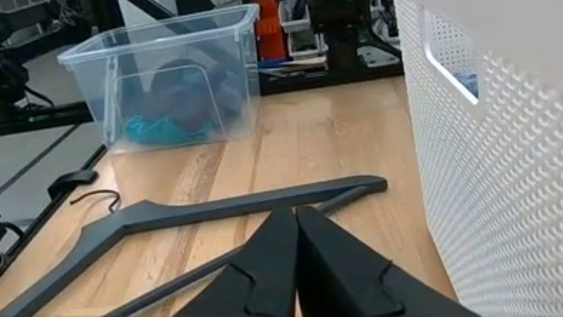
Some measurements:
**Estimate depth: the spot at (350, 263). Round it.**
About 8 cm

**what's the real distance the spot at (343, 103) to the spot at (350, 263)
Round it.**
About 61 cm

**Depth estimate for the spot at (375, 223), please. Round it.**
About 40 cm

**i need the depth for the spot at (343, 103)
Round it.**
About 67 cm

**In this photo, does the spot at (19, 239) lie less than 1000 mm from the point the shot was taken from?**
Yes

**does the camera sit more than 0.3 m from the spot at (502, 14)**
No

